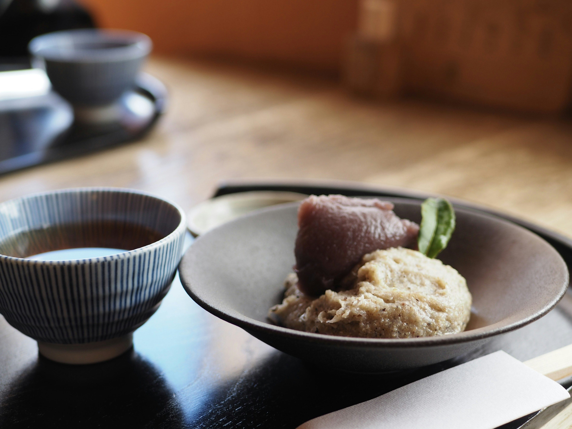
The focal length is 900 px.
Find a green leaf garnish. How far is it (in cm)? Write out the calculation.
Position in the image: (435, 226)
Opposite edges: (429, 257), (440, 198)
Apparent size = sqrt((440 - 429)^2 + (257 - 198)^2) = 60 px
Real size: about 2.8 cm
Distance = focal length * real size / apparent size = 900 * 2.8 / 60 = 42.0 cm
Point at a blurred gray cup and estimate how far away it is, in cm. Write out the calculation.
Position in the image: (92, 67)
Opposite edges: (34, 60), (138, 72)
Apparent size = sqrt((138 - 34)^2 + (72 - 60)^2) = 105 px
Real size: about 8.9 cm
Distance = focal length * real size / apparent size = 900 * 8.9 / 105 = 76.3 cm
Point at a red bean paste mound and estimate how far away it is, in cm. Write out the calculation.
Position in the image: (343, 237)
Opposite edges: (296, 259), (396, 214)
Apparent size = sqrt((396 - 296)^2 + (259 - 214)^2) = 110 px
Real size: about 4.9 cm
Distance = focal length * real size / apparent size = 900 * 4.9 / 110 = 40.1 cm
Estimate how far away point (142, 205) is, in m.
0.417
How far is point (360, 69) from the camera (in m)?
0.980
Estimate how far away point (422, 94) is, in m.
1.001
